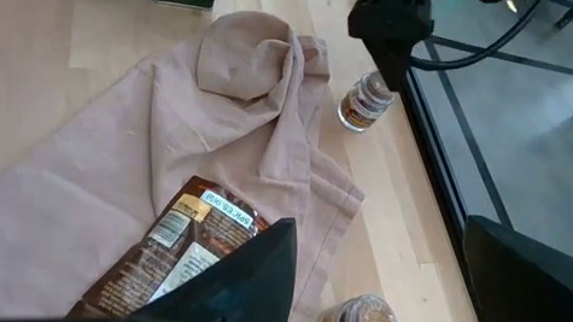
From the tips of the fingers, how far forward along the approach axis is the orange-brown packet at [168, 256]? 13.0 centimetres
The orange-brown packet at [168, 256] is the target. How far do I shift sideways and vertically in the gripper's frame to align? 12.8 centimetres to the left, then 9.2 centimetres down
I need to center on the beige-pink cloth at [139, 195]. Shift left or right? left
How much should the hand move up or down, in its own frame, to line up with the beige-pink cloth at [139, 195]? 6.1 centimetres down
